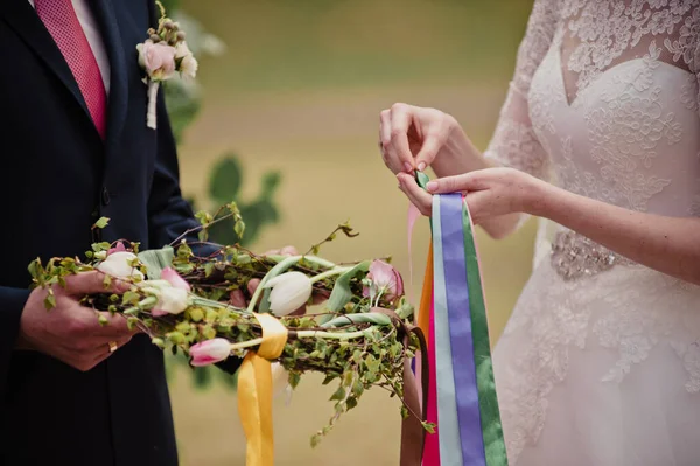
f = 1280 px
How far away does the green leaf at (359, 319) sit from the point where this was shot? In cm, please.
Approx. 150.4cm

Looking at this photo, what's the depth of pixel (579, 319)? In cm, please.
Approx. 187.5cm

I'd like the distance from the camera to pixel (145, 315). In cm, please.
Approx. 143.4cm

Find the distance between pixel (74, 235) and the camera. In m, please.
Approx. 1.670m

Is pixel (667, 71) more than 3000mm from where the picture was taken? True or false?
False

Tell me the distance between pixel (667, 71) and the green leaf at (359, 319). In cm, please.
Approx. 58.6cm

